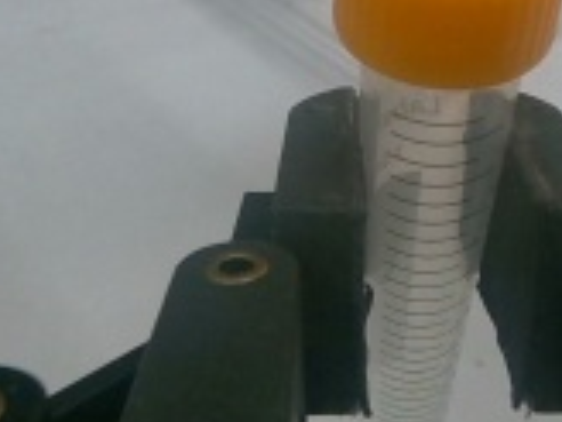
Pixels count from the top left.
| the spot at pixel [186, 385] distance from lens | 0.059 metres |
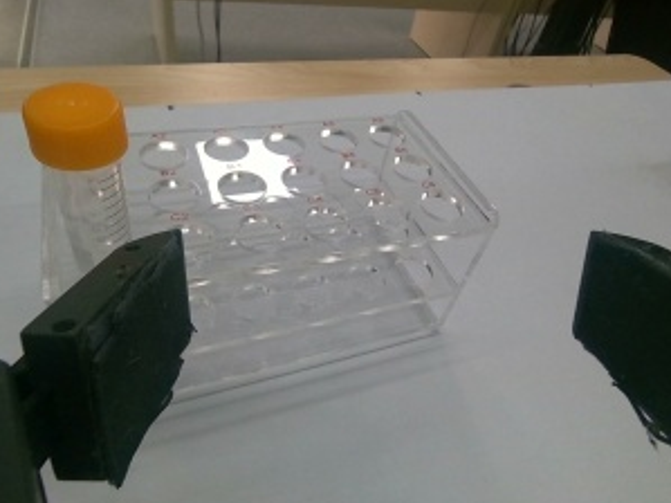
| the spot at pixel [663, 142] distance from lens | 0.418 metres |
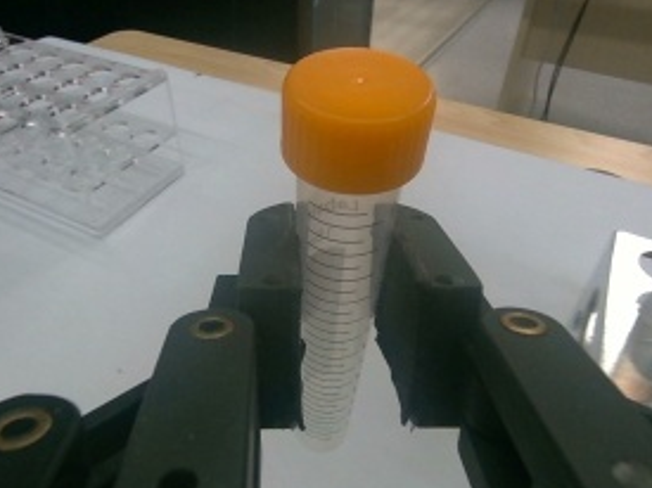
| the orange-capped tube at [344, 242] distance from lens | 0.079 metres |
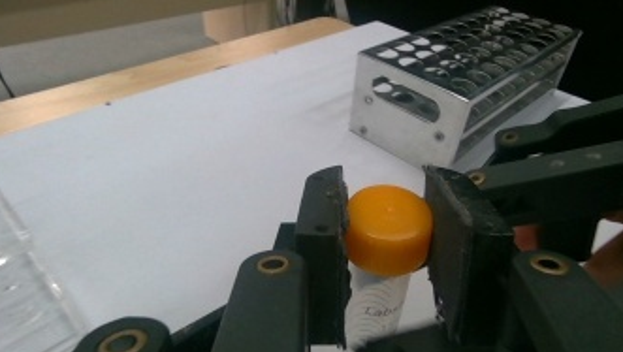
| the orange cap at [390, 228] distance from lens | 0.093 metres |
